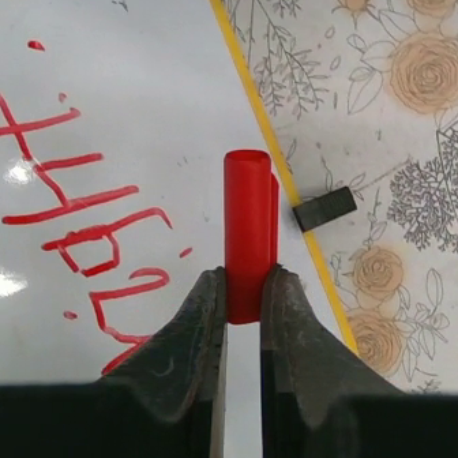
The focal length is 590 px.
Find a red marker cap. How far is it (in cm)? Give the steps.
Position in the image: (250, 226)
Endpoints: (252, 150), (252, 322)
Size in pixels = 322 - 150 = 172 px
Physical size ≈ 3.8 cm
Distance = focal length * physical size / size in pixels = 590 * 3.8 / 172 = 13.0 cm
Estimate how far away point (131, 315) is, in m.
0.23
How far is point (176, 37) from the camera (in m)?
0.26
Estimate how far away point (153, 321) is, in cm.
23.8
